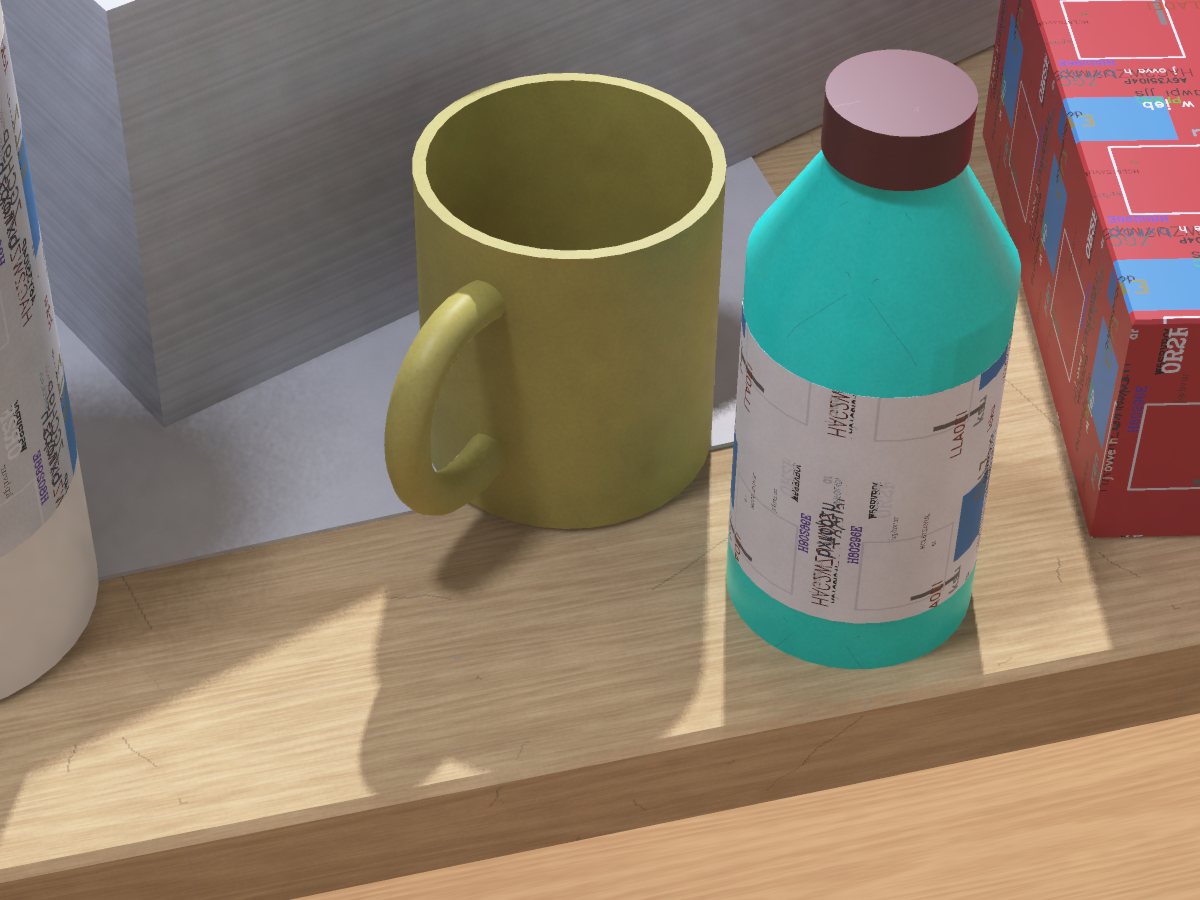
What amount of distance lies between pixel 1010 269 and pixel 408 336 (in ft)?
0.617

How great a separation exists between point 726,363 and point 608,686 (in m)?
0.114

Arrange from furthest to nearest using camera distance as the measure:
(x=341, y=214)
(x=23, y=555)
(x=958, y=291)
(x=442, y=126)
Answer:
(x=341, y=214) → (x=442, y=126) → (x=23, y=555) → (x=958, y=291)

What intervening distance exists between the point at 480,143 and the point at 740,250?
106mm

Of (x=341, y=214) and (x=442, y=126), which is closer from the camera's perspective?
(x=442, y=126)

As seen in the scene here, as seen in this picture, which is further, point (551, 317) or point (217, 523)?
point (217, 523)

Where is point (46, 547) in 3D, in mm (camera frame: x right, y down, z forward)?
(-119, 21, 550)

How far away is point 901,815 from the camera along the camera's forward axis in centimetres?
145.4

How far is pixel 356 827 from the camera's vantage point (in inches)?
21.53

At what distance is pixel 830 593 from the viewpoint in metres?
0.558

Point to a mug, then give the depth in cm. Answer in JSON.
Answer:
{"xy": [560, 332], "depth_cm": 56.3}

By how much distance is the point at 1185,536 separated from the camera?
0.606 m

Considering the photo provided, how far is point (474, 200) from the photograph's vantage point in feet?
2.003

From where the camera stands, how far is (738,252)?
2.238ft

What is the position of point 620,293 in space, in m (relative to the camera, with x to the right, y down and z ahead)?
(0.004, -0.034, 0.558)

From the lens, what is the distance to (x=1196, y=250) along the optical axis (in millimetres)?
578

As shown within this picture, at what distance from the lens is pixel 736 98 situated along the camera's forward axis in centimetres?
69.6

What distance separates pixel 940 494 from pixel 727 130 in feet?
0.626
